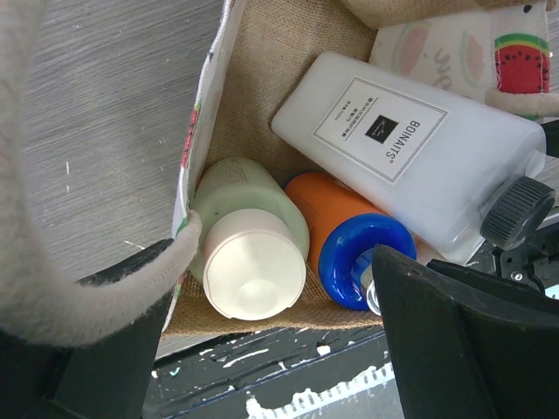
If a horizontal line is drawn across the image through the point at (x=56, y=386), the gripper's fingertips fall above it.
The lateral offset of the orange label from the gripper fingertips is 30 mm right.
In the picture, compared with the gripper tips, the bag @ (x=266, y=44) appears higher.
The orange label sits 212 mm from the camera.
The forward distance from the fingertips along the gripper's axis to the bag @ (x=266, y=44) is 189 mm.
